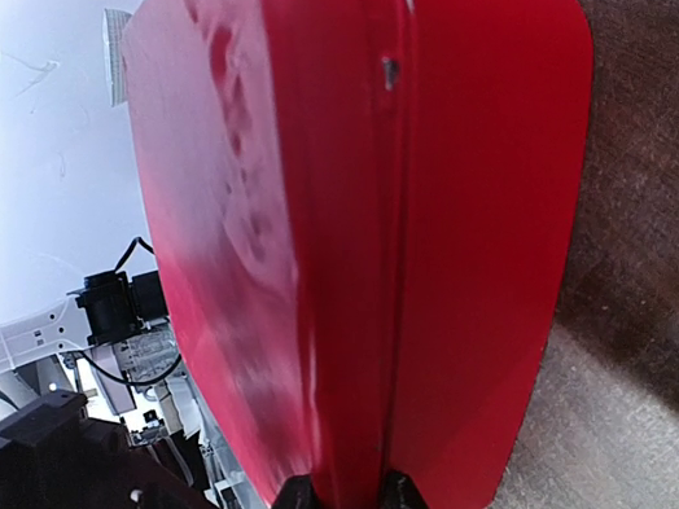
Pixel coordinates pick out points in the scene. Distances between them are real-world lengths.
- Quick check: how far is pixel (373, 333) from pixel (49, 26)? Round it. Reply in plain English.
- Around 0.61m.
- For this image, determine the depth of pixel (373, 333). Round it. Reply in plain English.
- It's roughly 0.06m from the lens.
- At what distance from the camera does pixel (191, 282) appear? Round it. Reply in plain English.
- 0.14m from the camera.
- Work out which of pixel (373, 461) and pixel (515, 369) is closer to the camera. Reply in plain English.
- Pixel (373, 461), I think.
